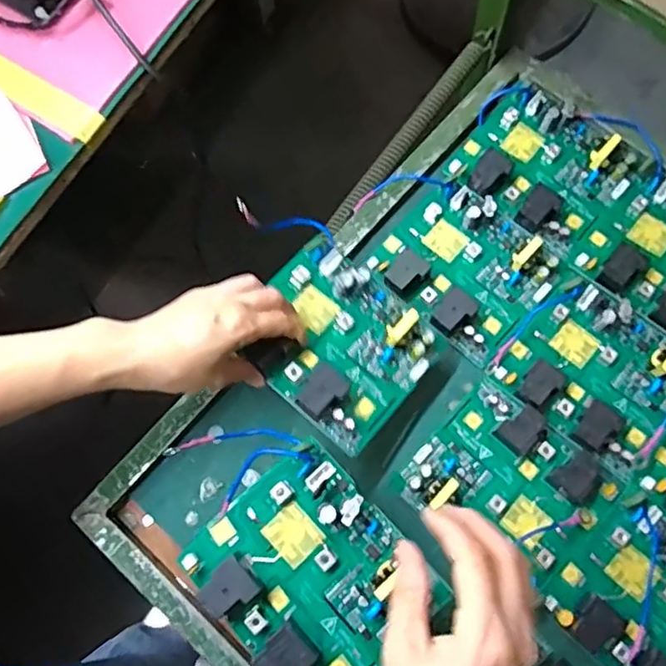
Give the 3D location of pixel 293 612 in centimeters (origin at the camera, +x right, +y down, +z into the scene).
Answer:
(-2.4, 17.1, 36.7)

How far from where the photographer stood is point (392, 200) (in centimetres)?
51.4

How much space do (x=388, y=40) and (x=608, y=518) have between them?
126.1 cm

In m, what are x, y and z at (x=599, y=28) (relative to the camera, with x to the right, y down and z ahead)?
(0.566, -0.645, 1.291)

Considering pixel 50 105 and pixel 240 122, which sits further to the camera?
pixel 240 122

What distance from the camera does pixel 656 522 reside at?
43.6 centimetres

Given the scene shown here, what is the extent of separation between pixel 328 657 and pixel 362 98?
1.291 meters

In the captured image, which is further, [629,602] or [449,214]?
[449,214]

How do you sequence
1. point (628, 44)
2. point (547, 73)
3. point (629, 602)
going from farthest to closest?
1. point (628, 44)
2. point (547, 73)
3. point (629, 602)

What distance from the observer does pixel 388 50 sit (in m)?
1.404

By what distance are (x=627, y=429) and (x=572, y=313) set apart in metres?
0.098

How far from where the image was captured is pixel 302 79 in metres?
1.400

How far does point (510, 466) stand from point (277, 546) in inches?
7.41

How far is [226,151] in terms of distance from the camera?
4.511ft

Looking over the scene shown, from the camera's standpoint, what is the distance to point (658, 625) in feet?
1.362

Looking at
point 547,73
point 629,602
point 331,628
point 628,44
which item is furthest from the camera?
point 628,44

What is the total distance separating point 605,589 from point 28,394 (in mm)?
404

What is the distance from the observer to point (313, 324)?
0.448m

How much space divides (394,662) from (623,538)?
0.247 m

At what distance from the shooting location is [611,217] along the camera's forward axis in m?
0.504

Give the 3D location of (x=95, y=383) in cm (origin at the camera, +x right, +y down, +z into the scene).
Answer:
(-13.8, 3.0, 35.2)

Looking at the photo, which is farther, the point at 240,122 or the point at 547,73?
the point at 240,122

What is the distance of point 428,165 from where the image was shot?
522 mm
